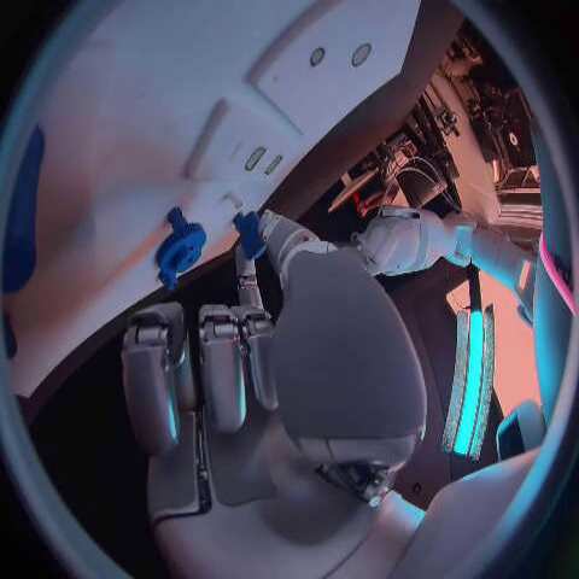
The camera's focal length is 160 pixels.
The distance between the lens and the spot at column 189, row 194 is 11.5 centimeters.
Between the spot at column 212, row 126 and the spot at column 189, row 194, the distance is 5.7 centimeters.
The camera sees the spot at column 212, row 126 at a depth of 7.4 centimeters.
